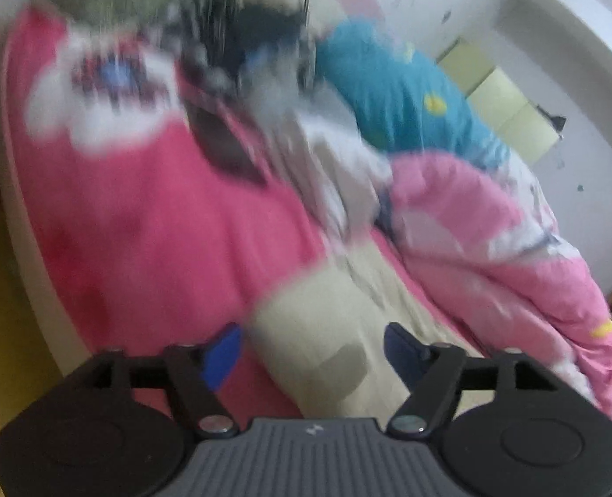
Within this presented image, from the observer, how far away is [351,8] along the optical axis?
1027 millimetres

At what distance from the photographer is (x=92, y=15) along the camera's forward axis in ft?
0.925

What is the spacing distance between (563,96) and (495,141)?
246.8cm

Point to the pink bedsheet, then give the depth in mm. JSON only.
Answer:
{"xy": [157, 233], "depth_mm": 199}

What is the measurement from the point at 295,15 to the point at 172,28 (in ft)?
0.696

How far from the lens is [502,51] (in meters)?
2.098

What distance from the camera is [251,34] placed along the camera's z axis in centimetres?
45.1

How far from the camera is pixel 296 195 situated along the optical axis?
1.200 ft

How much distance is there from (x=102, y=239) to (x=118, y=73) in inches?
8.10

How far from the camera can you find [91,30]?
0.287 meters

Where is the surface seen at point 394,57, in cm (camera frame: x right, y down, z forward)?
(19.6, -42.8, 62.0)

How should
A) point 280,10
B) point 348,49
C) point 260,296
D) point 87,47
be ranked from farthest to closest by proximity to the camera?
point 348,49, point 280,10, point 87,47, point 260,296

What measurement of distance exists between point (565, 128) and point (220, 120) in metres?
2.943

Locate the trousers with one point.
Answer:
[310, 339]

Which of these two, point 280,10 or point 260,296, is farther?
point 280,10

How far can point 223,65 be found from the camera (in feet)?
1.434

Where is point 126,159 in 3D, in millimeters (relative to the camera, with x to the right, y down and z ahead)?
(-140, -69, 220)

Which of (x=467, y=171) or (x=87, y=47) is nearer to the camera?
(x=87, y=47)

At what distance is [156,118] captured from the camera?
0.267 meters
